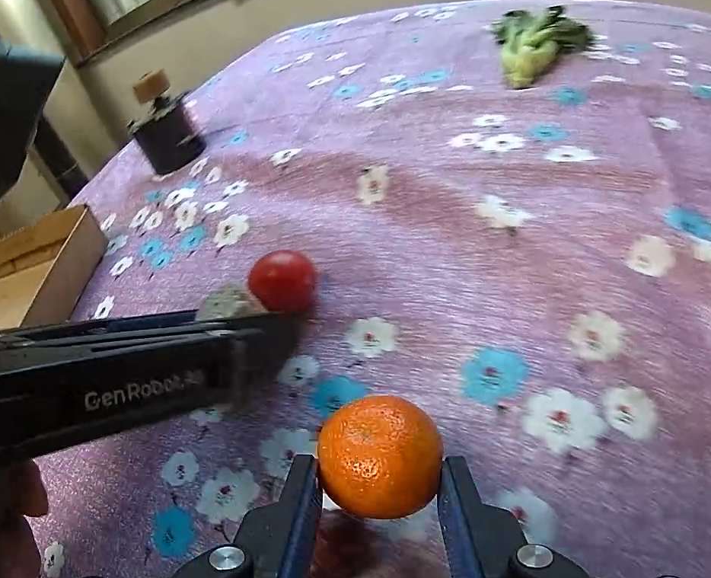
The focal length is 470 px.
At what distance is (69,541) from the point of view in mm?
159

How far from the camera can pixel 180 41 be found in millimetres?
1490

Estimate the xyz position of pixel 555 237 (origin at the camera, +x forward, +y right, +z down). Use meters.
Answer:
(0.181, 0.082, -0.023)

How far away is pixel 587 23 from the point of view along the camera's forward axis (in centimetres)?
39.7

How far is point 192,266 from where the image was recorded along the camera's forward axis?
0.888 feet

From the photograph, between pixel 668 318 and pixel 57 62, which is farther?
pixel 668 318

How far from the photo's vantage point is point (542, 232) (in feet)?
0.603

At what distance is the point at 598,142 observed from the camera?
237 mm

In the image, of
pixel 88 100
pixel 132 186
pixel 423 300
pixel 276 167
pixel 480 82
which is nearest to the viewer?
pixel 423 300

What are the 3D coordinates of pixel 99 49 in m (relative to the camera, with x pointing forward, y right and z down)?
(1.618, -1.100, -1.069)

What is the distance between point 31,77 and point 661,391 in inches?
8.17

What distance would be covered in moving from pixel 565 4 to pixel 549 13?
0.151 metres

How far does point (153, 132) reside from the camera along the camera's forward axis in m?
0.374

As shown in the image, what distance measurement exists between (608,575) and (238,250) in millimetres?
239

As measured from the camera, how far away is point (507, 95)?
0.307 meters

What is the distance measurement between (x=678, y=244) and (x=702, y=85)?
0.728 feet

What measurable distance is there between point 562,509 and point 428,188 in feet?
0.521

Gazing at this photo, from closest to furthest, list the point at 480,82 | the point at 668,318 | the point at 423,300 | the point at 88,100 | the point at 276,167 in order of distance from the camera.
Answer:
1. the point at 668,318
2. the point at 423,300
3. the point at 276,167
4. the point at 480,82
5. the point at 88,100

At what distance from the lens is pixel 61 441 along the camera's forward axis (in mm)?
82

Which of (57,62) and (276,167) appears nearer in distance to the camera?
(57,62)

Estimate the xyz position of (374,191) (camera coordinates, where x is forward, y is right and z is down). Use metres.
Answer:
(0.253, 0.010, -0.053)

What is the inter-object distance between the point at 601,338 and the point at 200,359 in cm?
13.2

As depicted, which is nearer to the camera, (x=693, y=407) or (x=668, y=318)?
(x=693, y=407)
